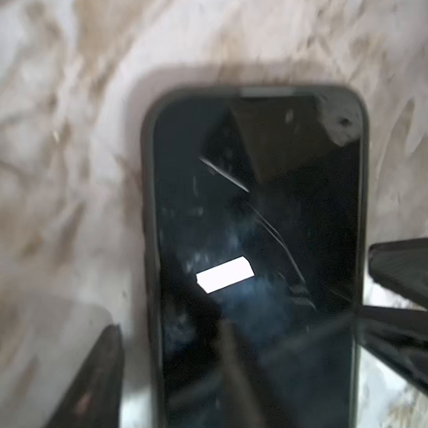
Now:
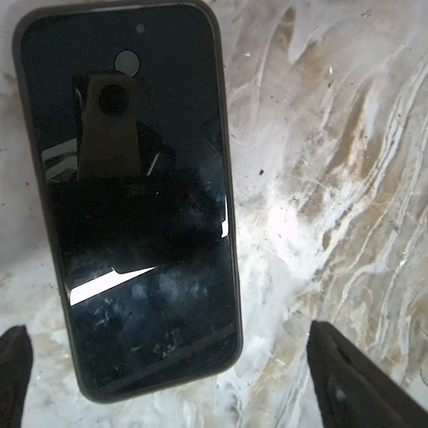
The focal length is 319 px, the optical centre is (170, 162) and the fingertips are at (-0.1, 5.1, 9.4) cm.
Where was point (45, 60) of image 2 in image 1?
[177, 145]
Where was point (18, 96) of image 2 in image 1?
[132, 184]
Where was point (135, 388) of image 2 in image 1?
out of view
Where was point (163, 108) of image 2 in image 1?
[301, 209]
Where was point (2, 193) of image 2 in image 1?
[91, 308]
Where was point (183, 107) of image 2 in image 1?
[318, 206]
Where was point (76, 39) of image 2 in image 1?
[219, 123]
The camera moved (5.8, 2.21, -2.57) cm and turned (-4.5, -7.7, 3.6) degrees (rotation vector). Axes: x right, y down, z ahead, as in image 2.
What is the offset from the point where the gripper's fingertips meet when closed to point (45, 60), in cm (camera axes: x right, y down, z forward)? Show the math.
In image 1: (177, 145)
Lens distortion: small
Without the rotation = (177, 145) rotated by (4.5, 7.7, -3.6) degrees = (219, 118)
Shift in x = 219 − 45 = 174 px
Pixels from centre = 219 − 170 = 49 px
Depth = (focal length × move right − pixels from centre × move ahead) / shift = (319 × 5.8 − 49 × (-2.57)) / 174 = (1850.2 − (-125.93)) / 174 = 1976.13 / 174 = 11.4 cm
Right of the camera ≈ -4.5 cm
Down from the camera ≈ -3.4 cm
Offset = (right, down, depth) − fingertips = (-4.5, -3.4, 11.4) − (-0.1, 5.1, 9.4) = (-4.4, -8.5, 2.0) cm
Between the fingers? no
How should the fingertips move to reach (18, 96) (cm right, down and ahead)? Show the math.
In image 1: (132, 184)
Lens distortion: small
Without the rotation = (132, 184) rotated by (4.5, 7.7, -3.6) degrees = (176, 160)
Shift in x = 176 − 18 = 158 px
Pixels from centre = 176 − 170 = 6 px
Depth = (focal length × move right − pixels from centre × move ahead) / shift = (319 × 5.8 − 6 × (-2.57)) / 158 = (1850.2 − (-15.42)) / 158 = 1865.62 / 158 = 11.8 cm
Right of the camera = (x − centre x) × depth / focal length = (18 − 170) × 11.8 / 319 = -5.6 cm
Down from the camera = (y − centre y) × depth / focal length = (96 − 162) × 11.8 / 319 = -2.4 cm
Offset = (right, down, depth) − fingertips = (-5.6, -2.4, 11.8) − (-0.1, 5.1, 9.4) = (-5.5, -7.5, 2.4) cm
Between the fingers? no
